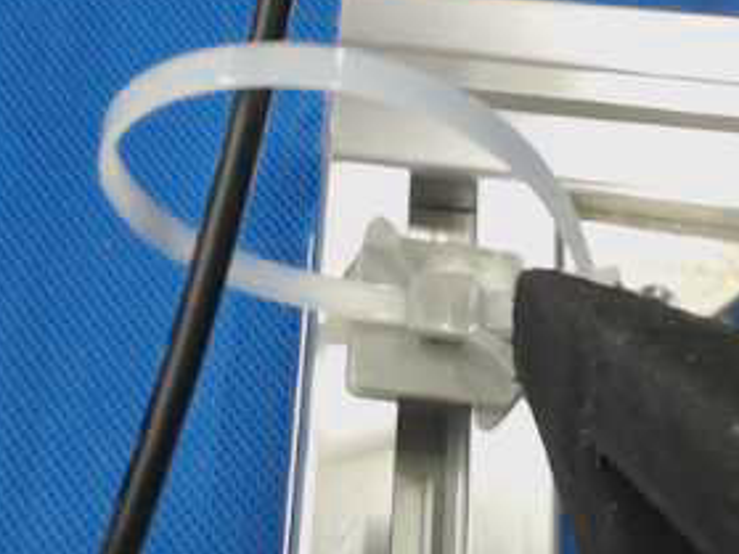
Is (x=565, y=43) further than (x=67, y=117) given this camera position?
No

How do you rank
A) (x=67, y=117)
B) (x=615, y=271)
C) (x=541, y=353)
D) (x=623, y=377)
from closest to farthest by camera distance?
(x=623, y=377) → (x=541, y=353) → (x=615, y=271) → (x=67, y=117)

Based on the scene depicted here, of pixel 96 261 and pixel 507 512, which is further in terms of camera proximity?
pixel 96 261

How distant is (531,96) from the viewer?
220 millimetres

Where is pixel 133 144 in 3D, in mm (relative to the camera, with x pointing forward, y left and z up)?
(242, 33, 19)

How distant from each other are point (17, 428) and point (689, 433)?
12.8cm

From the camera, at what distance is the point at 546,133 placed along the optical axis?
21.5 centimetres

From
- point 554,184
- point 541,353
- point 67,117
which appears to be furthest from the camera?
point 67,117

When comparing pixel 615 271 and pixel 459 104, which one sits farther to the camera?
pixel 615 271

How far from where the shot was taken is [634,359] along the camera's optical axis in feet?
0.408

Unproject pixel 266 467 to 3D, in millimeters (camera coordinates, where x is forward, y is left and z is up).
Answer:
(221, 13, -25)

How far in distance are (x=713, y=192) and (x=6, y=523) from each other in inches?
3.80

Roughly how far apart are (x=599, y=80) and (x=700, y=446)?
0.119 m

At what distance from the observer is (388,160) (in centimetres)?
21.0

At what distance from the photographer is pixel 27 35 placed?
0.814ft

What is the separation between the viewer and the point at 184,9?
0.830 feet

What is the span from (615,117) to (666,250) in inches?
0.73

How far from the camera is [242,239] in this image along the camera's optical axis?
23.6 centimetres

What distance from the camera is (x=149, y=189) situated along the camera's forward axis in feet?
0.782

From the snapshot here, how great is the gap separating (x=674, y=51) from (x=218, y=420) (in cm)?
7.5

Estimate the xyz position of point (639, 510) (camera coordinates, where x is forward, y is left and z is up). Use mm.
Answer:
(134, -21, -18)

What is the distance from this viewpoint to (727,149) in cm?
21.7
